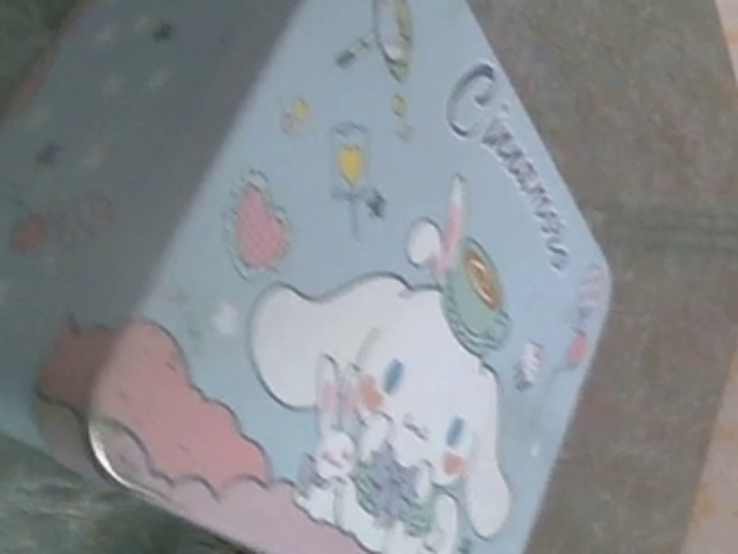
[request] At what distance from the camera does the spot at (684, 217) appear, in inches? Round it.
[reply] 23in.
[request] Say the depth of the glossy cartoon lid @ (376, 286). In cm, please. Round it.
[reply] 20cm.
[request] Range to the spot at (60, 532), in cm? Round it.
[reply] 23cm.
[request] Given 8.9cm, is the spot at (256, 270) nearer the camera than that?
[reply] No.
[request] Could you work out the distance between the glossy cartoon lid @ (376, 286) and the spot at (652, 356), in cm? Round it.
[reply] 42cm.
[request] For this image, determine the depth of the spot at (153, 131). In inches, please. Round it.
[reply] 7in.
